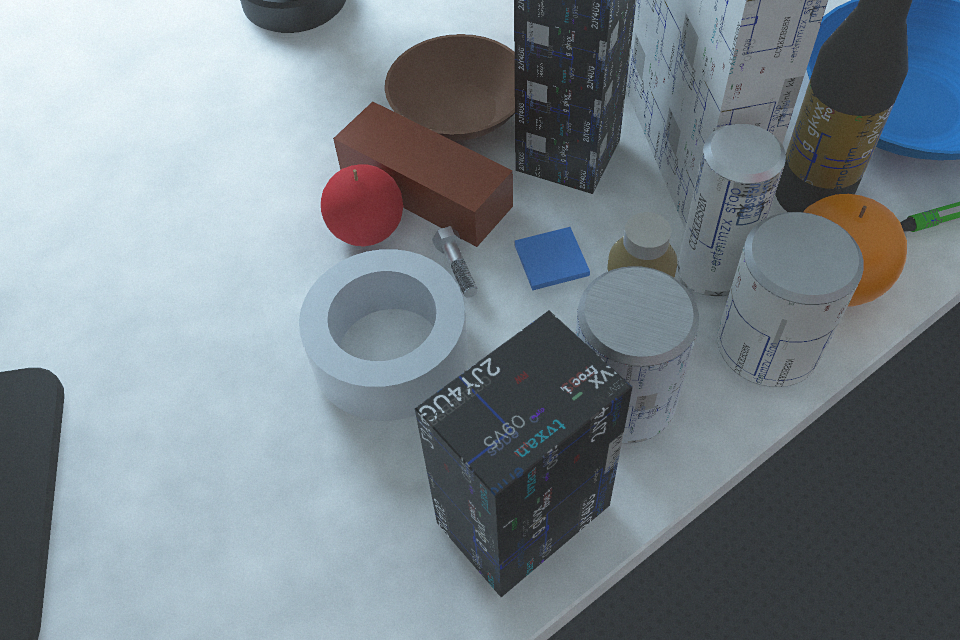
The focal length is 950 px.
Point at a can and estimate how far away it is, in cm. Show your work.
Position in the image: (728, 204)
Edges: (692, 198), (761, 220)
Size in the image = sqrt((761 - 692)^2 + (220 - 198)^2) = 72 px
Real size: about 4.9 cm
Depth = focal length * real size / size in the image = 950 * 4.9 / 72 = 64.7 cm
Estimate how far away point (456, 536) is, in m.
0.60
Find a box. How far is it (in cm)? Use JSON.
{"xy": [524, 449], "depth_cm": 48.0}
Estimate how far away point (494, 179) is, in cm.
73.7
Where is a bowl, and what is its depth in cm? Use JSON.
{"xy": [454, 85], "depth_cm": 85.3}
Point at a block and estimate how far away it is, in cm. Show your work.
Position in the image: (430, 171)
Edges: (344, 128), (505, 214)
Size in the image = sqrt((505 - 344)^2 + (214 - 128)^2) = 183 px
Real size: about 14.9 cm
Depth = focal length * real size / size in the image = 950 * 14.9 / 183 = 77.3 cm
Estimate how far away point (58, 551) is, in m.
0.63
